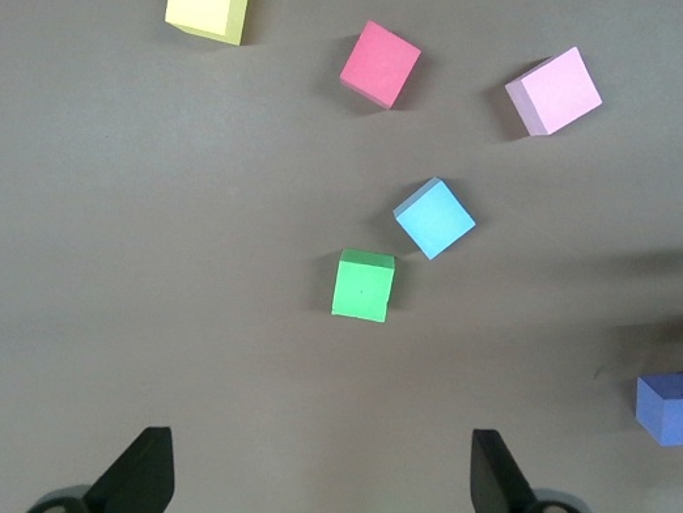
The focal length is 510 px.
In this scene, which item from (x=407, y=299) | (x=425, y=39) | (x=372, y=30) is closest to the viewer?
(x=372, y=30)

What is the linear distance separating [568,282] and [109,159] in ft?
1.832

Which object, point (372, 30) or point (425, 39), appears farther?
point (425, 39)

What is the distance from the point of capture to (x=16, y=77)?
0.579m

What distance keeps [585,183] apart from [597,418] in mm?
300

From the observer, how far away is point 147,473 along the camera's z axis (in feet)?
0.436

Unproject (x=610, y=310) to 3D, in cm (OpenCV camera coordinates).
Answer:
(32.5, 6.6, 60.1)

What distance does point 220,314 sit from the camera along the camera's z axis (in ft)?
2.065

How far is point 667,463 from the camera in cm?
64.2

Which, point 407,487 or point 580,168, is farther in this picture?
point 407,487

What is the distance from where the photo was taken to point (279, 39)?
0.554 meters

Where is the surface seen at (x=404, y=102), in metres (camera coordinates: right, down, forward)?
(0.070, -0.170, 0.562)

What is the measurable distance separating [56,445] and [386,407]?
0.448 metres

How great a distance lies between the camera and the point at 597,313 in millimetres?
603

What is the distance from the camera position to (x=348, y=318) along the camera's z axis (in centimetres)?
62.1

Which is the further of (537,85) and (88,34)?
(88,34)

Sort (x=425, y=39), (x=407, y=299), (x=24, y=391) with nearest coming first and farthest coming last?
(x=425, y=39) < (x=407, y=299) < (x=24, y=391)

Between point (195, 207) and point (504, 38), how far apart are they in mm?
392

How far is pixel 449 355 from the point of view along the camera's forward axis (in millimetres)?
625

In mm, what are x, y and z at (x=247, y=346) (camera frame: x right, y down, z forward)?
(-117, 112, 637)

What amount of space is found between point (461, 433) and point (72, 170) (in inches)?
22.69

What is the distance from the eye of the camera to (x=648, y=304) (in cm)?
59.7

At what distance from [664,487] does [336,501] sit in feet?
1.431
